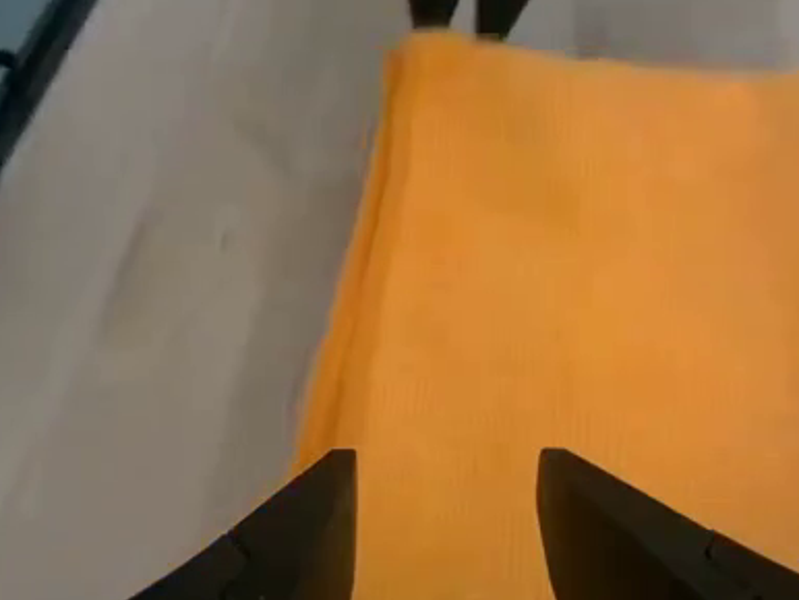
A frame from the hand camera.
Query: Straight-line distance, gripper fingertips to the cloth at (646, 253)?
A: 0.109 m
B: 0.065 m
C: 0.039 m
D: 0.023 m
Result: A: 0.109 m
